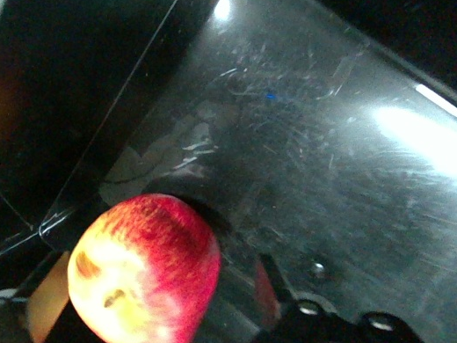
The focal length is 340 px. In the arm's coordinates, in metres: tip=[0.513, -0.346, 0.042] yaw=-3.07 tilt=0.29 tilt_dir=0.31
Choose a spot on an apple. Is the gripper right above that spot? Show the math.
Apple: at (145, 273)
Spot straight below the gripper: (161, 274)
Offset right in the picture ~ 0.004 m
Offset up in the picture ~ 0.016 m
Picture right, in the arm's axes = (cos(yaw), sin(yaw)) = (cos(-3.07), sin(-3.07)) = (-0.997, -0.072)
Picture up, in the arm's axes = (-sin(yaw), cos(yaw)) = (0.072, -0.997)
Move = offset right * picture right + offset up * picture up = 0.004 * (-0.997, -0.072) + 0.016 * (0.072, -0.997) = (-0.003, -0.016) m
Target = tip + move = (0.513, -0.346) + (-0.003, -0.016) = (0.510, -0.362) m
Distance to move = sqrt((-0.003)**2 + (-0.016)**2) = 0.016 m
Lined up (within 0.02 m)? 0.016 < 0.02, so yes
